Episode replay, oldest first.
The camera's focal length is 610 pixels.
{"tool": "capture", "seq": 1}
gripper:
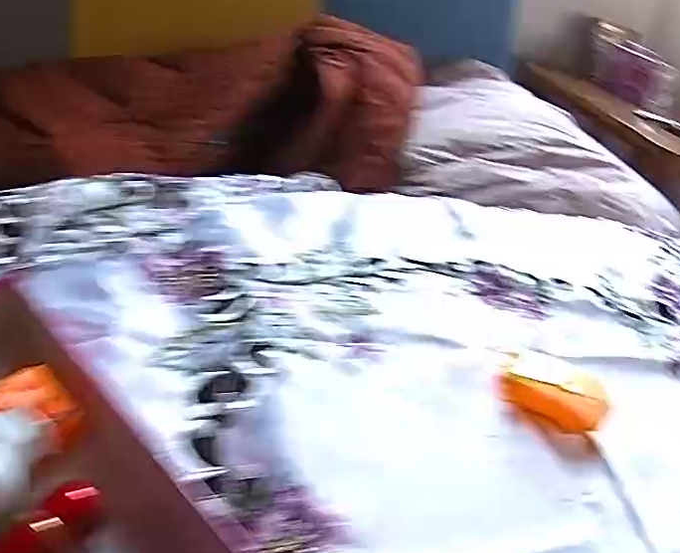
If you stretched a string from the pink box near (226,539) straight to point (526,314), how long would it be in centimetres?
30.0
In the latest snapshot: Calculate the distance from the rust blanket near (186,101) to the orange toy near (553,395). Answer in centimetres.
57.4
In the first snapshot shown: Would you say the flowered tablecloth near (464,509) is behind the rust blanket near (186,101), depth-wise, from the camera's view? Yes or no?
No.
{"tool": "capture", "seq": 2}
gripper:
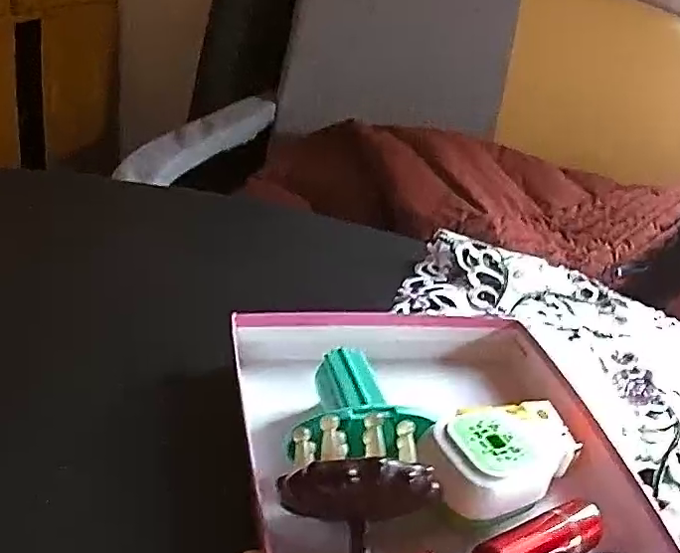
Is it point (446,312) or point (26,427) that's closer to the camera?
point (26,427)
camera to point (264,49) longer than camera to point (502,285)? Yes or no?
Yes.
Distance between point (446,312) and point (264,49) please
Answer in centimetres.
86.7
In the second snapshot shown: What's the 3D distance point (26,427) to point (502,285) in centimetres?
36.9
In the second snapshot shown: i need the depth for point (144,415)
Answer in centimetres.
30.5
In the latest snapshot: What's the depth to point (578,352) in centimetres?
43.9
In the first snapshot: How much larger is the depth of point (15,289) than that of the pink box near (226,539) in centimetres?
10.4
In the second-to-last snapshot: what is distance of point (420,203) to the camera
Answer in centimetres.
54.5
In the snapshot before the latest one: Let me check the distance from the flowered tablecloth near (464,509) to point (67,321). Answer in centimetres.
23.9
